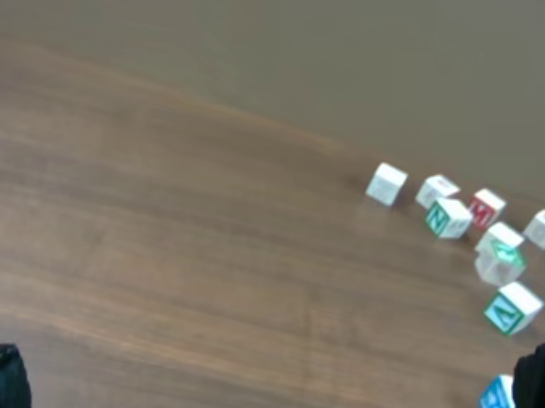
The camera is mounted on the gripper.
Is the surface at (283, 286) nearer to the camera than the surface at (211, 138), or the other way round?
The surface at (283, 286)

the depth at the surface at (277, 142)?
598 mm

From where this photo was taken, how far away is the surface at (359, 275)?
444 mm

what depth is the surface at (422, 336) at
406 mm

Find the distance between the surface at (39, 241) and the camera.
369 mm

